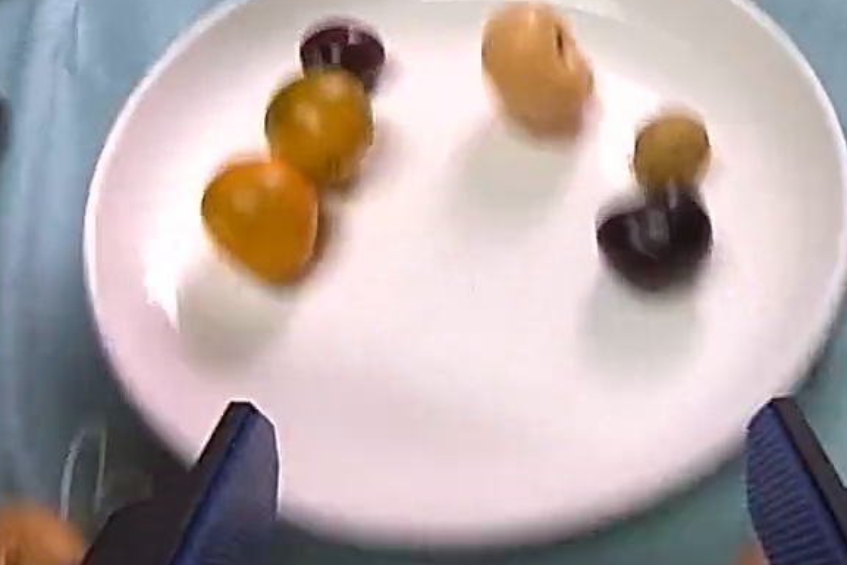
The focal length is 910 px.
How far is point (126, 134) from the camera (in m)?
0.305
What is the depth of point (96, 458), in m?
0.255
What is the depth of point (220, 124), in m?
0.332
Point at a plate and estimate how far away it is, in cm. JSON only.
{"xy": [458, 379], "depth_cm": 27.0}
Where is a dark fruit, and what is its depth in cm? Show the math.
Pixel: (655, 239)
Edge pixels: (608, 262), (710, 219)
Size in pixels = sqrt((710 - 608)**2 + (262 - 219)**2) = 111 px
Actual size ~ 3.4 cm
Distance = focal length * actual size / size in pixels = 910 * 3.4 / 111 = 27.9 cm
